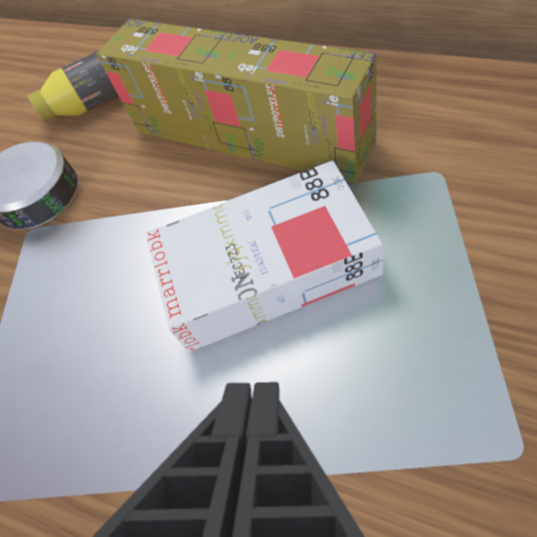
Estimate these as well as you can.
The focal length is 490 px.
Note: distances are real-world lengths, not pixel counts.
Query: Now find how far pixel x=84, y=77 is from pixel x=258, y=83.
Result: 23.2 cm
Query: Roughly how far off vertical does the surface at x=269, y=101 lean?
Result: 0°
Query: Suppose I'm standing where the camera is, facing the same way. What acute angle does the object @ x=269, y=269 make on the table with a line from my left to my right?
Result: 19°
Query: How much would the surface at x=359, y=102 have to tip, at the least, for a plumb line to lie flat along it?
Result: 0°
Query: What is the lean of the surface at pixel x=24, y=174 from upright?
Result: 90°
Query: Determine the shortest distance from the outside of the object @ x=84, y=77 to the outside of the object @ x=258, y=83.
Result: 3.1 cm
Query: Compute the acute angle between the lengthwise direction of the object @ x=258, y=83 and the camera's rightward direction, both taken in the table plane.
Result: 26°
